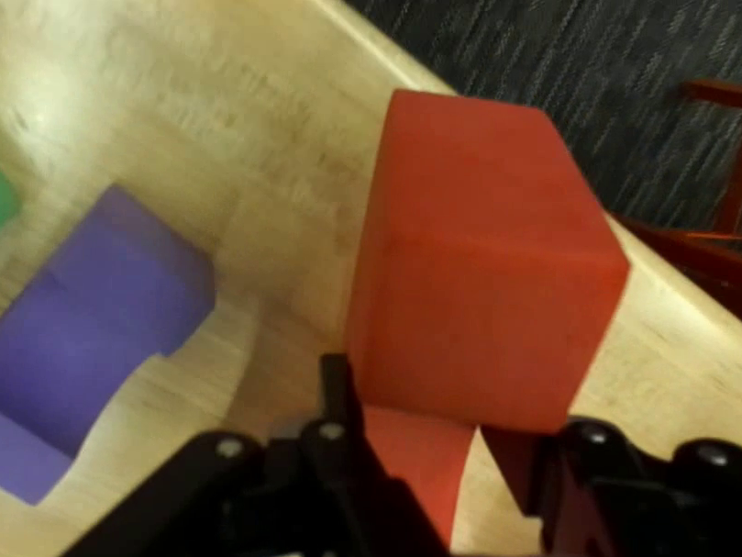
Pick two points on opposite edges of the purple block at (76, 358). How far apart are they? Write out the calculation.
Physical span ≈ 3.5 cm
Opposite edges: (11, 303), (116, 392)
Span in the image = sqrt((116 - 11)^2 + (392 - 303)^2) = 138 px
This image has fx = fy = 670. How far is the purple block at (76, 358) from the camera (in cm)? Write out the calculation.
Depth = focal length * physical span / span in the image = 670 * 3.5 / 138 = 17.0 cm
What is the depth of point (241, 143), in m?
0.19
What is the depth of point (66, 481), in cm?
22.2
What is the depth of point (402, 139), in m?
0.14
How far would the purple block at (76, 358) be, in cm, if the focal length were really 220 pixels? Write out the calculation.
Depth = focal length * physical span / span in the image = 220 * 3.5 / 138 = 5.6 cm
